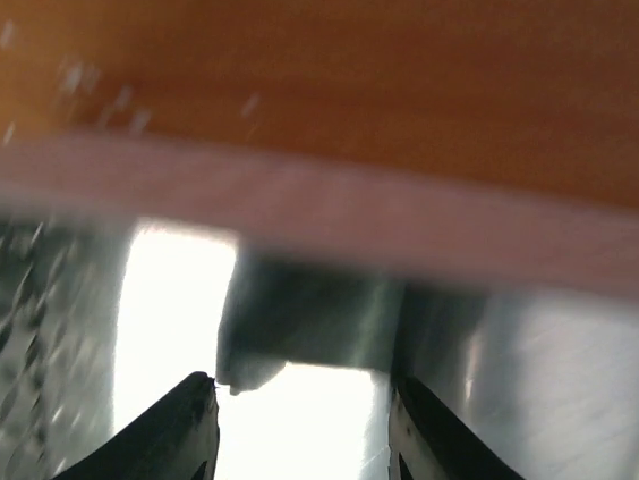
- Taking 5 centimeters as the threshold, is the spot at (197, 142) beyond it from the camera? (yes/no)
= yes
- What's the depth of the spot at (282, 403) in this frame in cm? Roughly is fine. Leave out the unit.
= 11
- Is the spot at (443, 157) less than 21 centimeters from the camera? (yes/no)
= yes
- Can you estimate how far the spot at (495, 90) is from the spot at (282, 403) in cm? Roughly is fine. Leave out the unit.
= 8
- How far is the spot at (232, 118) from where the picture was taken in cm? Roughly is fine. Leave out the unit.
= 9
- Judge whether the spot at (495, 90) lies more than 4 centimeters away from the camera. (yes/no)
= yes
